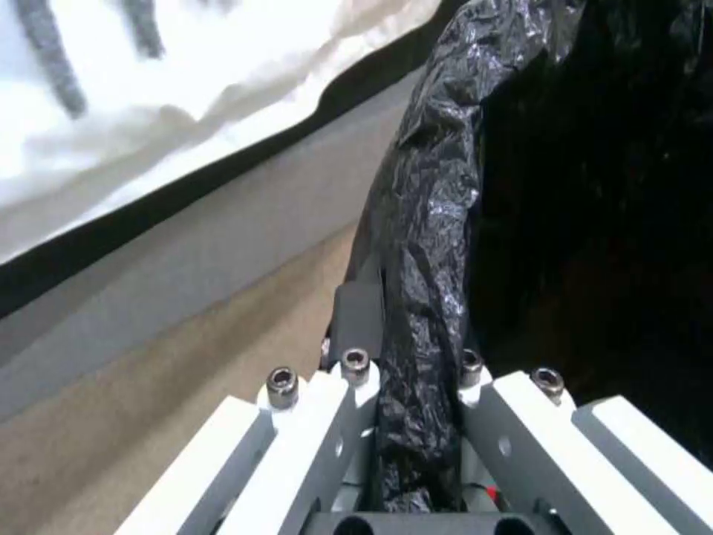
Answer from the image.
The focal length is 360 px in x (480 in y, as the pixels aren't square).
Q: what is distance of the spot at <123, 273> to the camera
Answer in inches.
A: Estimated at 16.8 inches.
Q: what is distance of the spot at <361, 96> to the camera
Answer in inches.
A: Estimated at 21.5 inches.
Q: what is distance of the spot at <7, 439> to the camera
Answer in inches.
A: Estimated at 16.7 inches.
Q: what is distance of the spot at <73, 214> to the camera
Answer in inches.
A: Estimated at 9.9 inches.
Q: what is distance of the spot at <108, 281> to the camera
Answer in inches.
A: Estimated at 16.6 inches.
